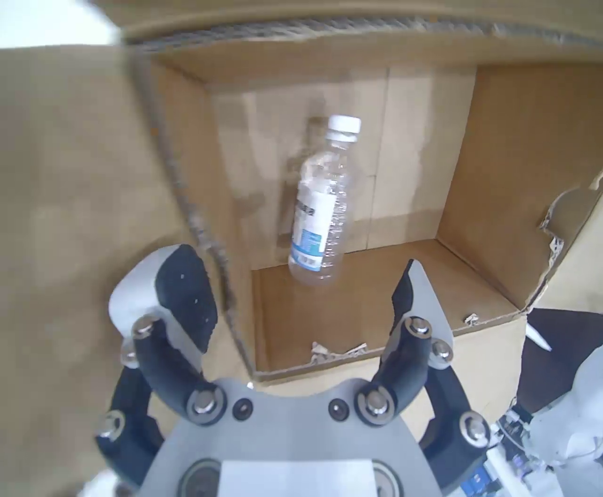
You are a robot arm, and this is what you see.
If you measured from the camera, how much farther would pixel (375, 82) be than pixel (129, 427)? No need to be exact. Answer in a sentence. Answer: Measured from the camera, pixel (375, 82) sits behind pixel (129, 427) by 6 inches.
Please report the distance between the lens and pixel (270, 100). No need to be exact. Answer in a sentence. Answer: The camera is separated from pixel (270, 100) by 9 inches.
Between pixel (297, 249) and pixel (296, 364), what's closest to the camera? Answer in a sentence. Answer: Comparing pixel (297, 249) with pixel (296, 364), the nearer to the camera is pixel (296, 364).
